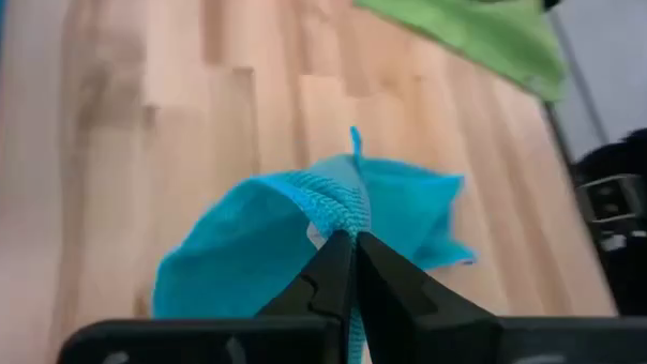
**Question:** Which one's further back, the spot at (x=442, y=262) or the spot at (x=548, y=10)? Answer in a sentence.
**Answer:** It would be the spot at (x=548, y=10).

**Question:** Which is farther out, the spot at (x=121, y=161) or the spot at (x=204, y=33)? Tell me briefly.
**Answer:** The spot at (x=204, y=33), I'd say.

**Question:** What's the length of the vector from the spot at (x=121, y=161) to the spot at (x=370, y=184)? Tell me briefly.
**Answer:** ~19.5 centimeters

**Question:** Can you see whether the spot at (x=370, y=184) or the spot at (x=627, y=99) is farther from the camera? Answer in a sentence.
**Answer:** My answer is the spot at (x=627, y=99).

